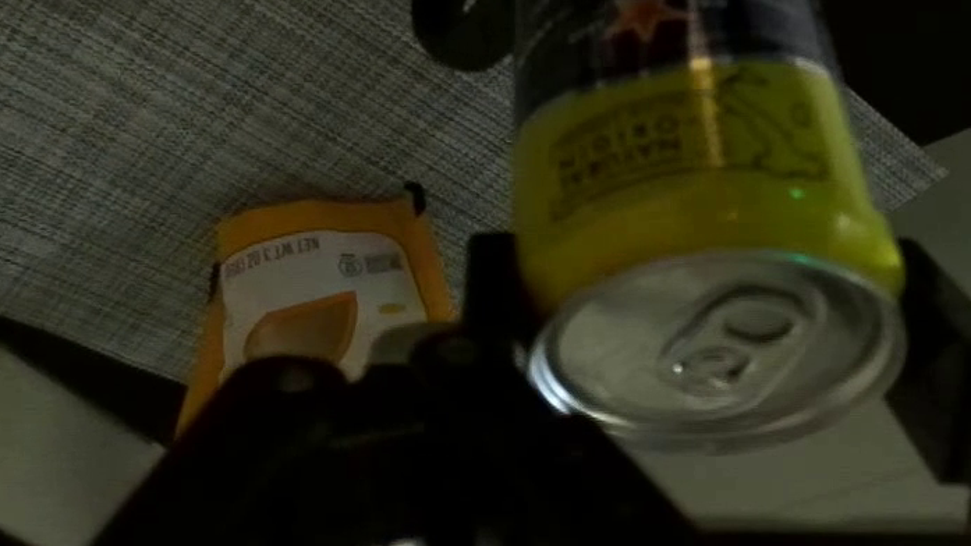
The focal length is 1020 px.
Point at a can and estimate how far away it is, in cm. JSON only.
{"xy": [707, 243], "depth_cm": 13.1}
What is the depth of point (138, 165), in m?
0.42
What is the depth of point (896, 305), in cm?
13.7
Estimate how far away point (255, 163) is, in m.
0.43
